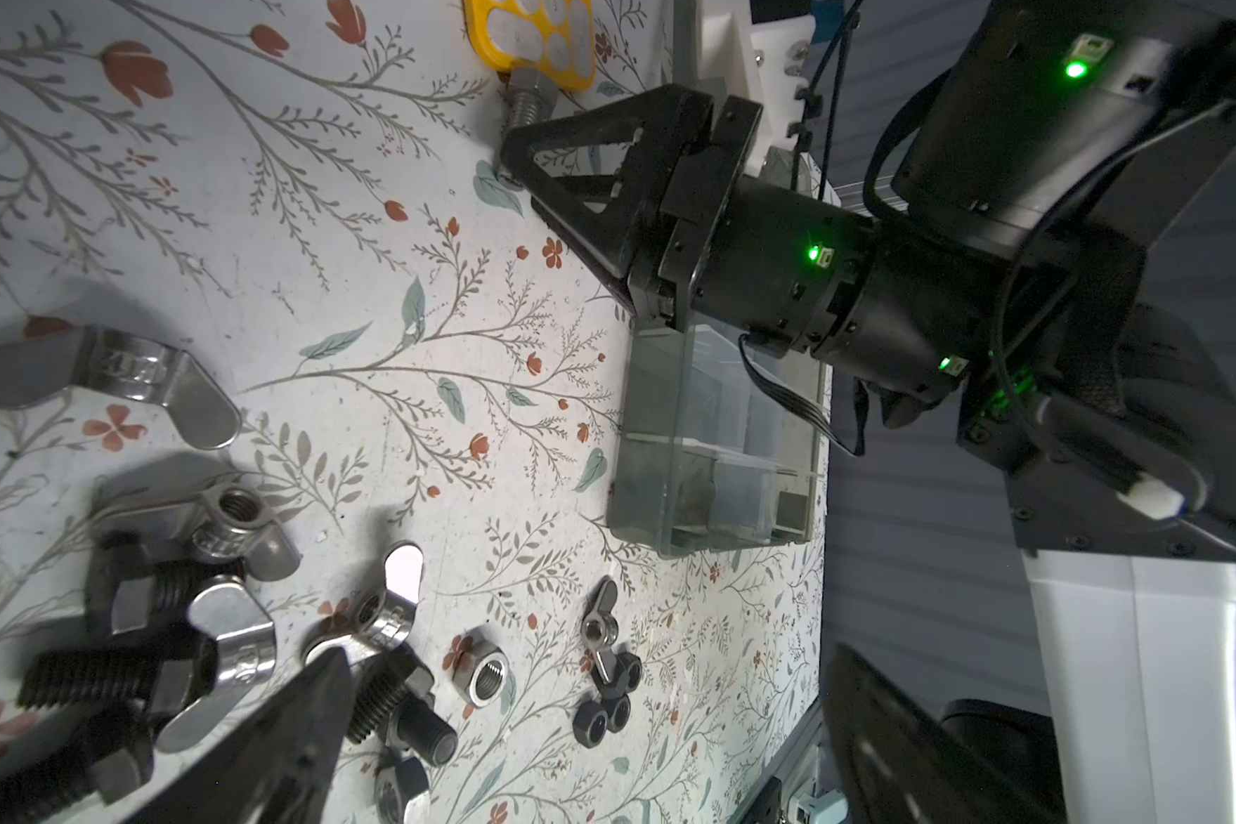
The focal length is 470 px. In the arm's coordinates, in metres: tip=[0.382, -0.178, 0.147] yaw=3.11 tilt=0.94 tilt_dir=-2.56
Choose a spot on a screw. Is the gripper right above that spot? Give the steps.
Screw: at (105, 763)
Spot straight below the gripper: (321, 551)
Gap right in the image ~ -0.059 m
Gap up in the image ~ -0.036 m
Image right, in the arm's axes = (cos(yaw), sin(yaw)) = (cos(3.11), sin(3.11)) = (-1.000, 0.032)
Image up, in the arm's axes = (-sin(yaw), cos(yaw)) = (-0.032, -1.000)
Move = gap right * image right + gap up * image up = -0.059 * (-1.000, 0.032) + (-0.036) * (-0.032, -1.000) = (0.060, 0.034) m
New position = tip + move = (0.382, -0.178) + (0.060, 0.034) = (0.442, -0.144) m
Distance to move = sqrt(0.060**2 + 0.034**2) = 0.069 m
Lined up (within 0.02 m)? 0.069 >= 0.02, so no
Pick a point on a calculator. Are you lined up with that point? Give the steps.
Calculator: at (531, 23)
Spot straight below the gripper: (321, 551)
Gap right in the image ~ 0.086 m
Gap up in the image ~ 0.230 m
Image right, in the arm's axes = (cos(yaw), sin(yaw)) = (cos(3.11), sin(3.11)) = (-1.000, 0.032)
Image up, in the arm's axes = (-sin(yaw), cos(yaw)) = (-0.032, -1.000)
Move = gap right * image right + gap up * image up = 0.086 * (-1.000, 0.032) + 0.230 * (-0.032, -1.000) = (-0.093, -0.227) m
New position = tip + move = (0.382, -0.178) + (-0.093, -0.227) = (0.289, -0.405) m
Distance to move = sqrt((-0.093)**2 + (-0.227)**2) = 0.245 m
Lined up (within 0.02 m)? 0.245 >= 0.02, so no
